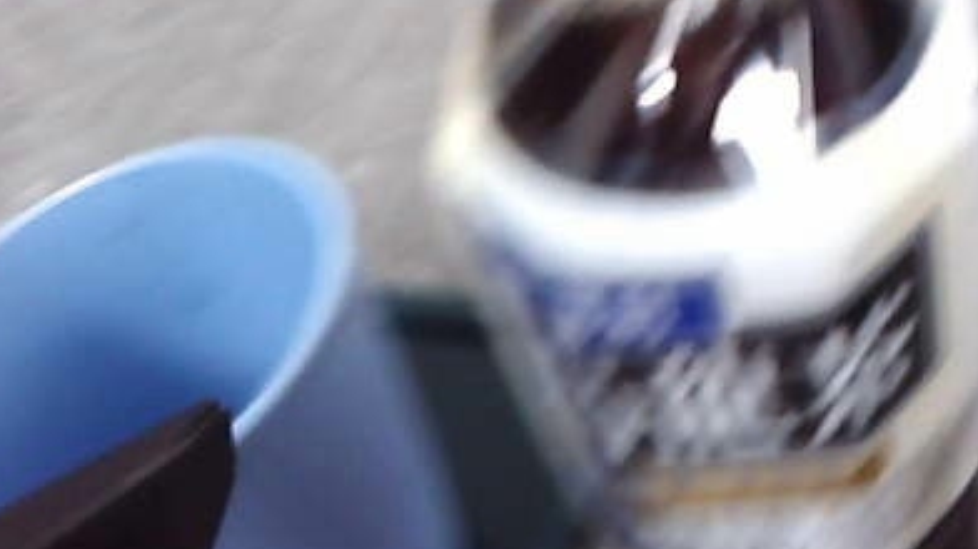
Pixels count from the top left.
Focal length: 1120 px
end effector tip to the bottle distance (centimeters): 4
